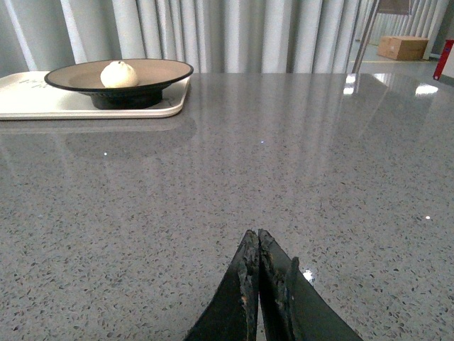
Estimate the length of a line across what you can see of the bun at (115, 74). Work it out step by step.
Real size ~ 5.5 cm
Endpoints: (100, 75), (135, 73)
Size in pixels = sqrt((135 - 100)**2 + (75 - 73)**2) = 35 px
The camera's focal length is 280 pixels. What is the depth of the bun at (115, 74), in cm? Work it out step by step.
Distance from the camera = focal length * real size / size in pixels = 280 * 5.5 / 35 = 44.0 cm
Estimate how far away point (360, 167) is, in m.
0.296
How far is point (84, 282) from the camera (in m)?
0.171
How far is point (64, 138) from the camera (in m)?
0.356
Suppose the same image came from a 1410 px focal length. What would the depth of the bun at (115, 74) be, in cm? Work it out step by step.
Distance from the camera = focal length * real size / size in pixels = 1410 * 5.5 / 35 = 221.6 cm
